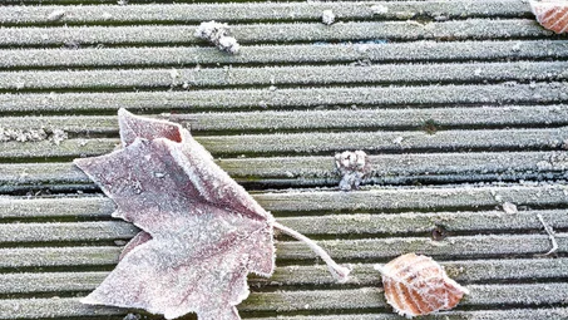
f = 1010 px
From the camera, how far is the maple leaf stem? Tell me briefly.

It's about 56.4 centimetres away.

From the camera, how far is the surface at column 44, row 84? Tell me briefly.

It's about 58.5 centimetres away.

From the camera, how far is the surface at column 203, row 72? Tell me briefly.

It's about 59.0 centimetres away.

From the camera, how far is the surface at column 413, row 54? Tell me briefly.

It's about 59.6 centimetres away.

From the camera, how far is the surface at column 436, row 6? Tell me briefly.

It's about 60.1 centimetres away.

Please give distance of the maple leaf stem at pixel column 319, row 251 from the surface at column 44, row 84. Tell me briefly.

I'd say 18.6 centimetres.

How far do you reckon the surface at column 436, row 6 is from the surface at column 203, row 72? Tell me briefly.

Roughly 14.4 centimetres.

